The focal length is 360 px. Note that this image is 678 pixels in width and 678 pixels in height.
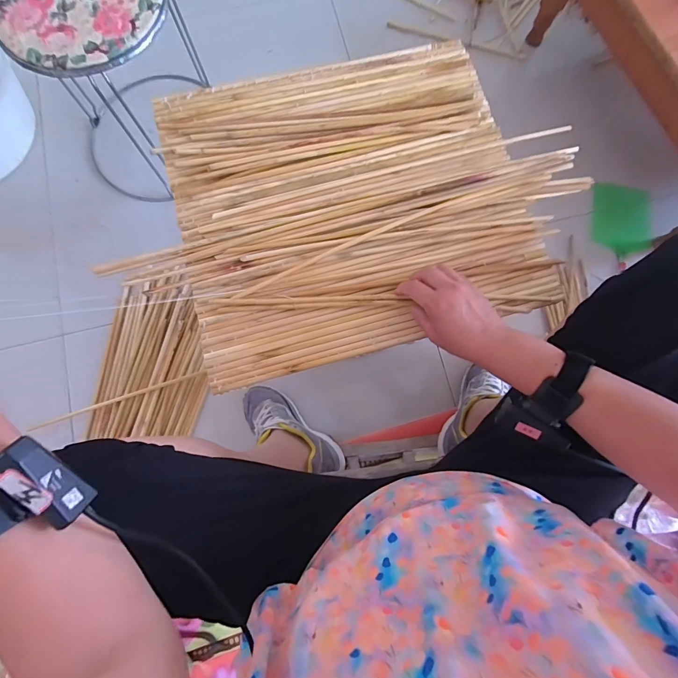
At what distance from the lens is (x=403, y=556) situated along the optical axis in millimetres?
289

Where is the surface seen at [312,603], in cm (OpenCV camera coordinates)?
(-2.0, 19.6, 26.6)

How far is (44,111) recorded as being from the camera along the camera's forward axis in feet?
3.016

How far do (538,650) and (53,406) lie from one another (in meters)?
0.923

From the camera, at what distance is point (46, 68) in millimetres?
578

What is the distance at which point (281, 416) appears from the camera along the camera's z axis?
0.679m

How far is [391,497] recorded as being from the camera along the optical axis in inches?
14.50

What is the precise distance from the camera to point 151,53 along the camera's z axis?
2.675ft

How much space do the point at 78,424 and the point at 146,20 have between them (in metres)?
0.784

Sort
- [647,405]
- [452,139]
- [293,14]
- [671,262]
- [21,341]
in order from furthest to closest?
[293,14] > [21,341] > [452,139] > [671,262] > [647,405]

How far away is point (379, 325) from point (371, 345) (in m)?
0.028

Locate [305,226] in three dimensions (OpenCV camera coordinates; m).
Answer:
(-0.046, -0.153, 0.485)

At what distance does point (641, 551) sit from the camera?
11.21 inches

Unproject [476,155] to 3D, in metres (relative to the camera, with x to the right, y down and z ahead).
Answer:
(0.199, -0.267, 0.520)

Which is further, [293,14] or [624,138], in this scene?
[293,14]

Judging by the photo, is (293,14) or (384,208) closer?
(384,208)

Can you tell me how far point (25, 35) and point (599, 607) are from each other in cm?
100.4

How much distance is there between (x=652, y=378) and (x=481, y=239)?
0.813 ft

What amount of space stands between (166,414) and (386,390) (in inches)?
24.10

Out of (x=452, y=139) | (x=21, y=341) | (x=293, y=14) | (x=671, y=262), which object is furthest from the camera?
(x=293, y=14)

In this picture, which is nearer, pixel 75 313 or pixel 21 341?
pixel 21 341

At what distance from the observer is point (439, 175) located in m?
0.515

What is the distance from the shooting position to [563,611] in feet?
0.660
